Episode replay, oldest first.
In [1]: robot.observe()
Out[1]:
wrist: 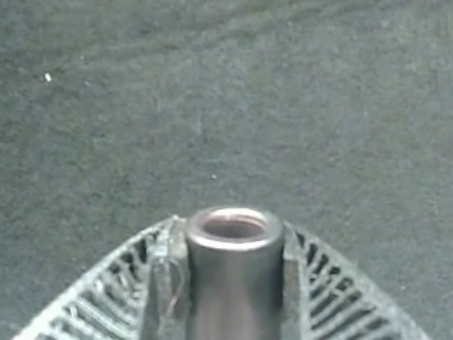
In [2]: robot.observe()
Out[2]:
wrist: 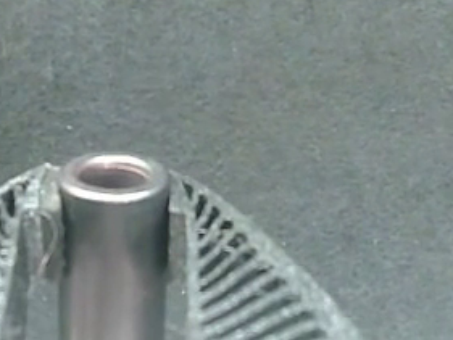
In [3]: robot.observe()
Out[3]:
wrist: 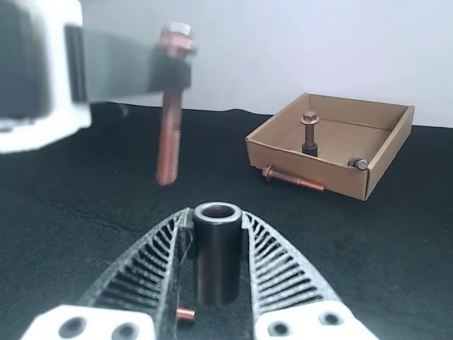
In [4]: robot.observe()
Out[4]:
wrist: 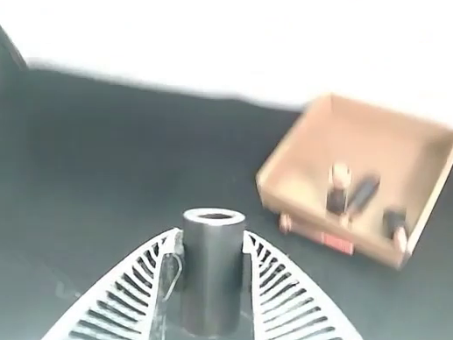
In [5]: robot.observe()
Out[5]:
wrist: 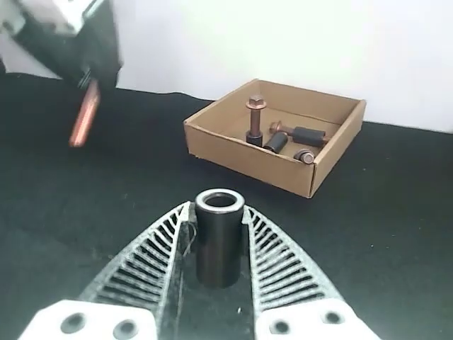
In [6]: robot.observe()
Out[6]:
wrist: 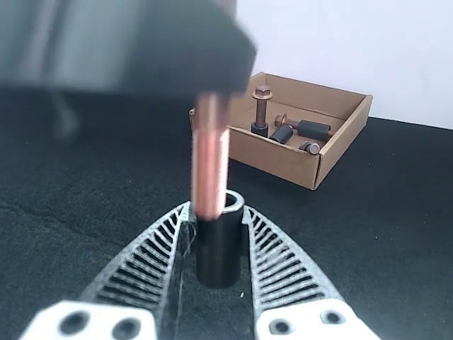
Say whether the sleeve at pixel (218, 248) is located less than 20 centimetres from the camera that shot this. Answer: Yes
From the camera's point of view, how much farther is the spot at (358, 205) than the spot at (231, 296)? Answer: 7.5 centimetres
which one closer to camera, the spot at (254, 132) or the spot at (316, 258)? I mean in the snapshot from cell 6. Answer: The spot at (316, 258)
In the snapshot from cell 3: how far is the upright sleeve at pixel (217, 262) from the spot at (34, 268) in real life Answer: 30.1 centimetres
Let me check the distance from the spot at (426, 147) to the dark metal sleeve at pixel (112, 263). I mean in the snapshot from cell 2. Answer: 12.4 centimetres
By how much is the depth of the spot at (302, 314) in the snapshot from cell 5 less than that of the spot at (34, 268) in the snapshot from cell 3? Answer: 26.0 centimetres
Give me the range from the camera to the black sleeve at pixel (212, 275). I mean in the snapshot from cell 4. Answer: 12.4 centimetres
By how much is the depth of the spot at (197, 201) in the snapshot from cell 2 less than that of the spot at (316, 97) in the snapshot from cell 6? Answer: 28.8 centimetres
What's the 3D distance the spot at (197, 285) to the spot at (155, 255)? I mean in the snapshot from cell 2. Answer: 2.3 centimetres
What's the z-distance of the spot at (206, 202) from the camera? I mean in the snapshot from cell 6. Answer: 11.7 centimetres
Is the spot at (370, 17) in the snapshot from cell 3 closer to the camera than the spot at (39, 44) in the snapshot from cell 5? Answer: No
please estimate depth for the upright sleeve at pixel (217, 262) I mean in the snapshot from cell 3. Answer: 12.6 centimetres
